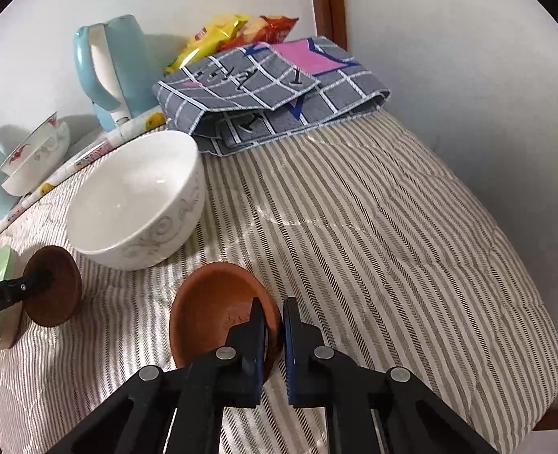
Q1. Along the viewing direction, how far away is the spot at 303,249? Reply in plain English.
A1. Maybe 17.3 cm.

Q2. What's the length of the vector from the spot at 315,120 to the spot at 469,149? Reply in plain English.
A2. About 23.9 cm, straight-line.

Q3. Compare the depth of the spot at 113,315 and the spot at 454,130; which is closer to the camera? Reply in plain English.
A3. Going with the spot at 113,315.

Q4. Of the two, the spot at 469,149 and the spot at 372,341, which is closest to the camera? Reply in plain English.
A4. The spot at 372,341, by the look of it.

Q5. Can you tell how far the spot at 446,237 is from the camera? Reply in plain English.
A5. 16.3 cm, roughly.

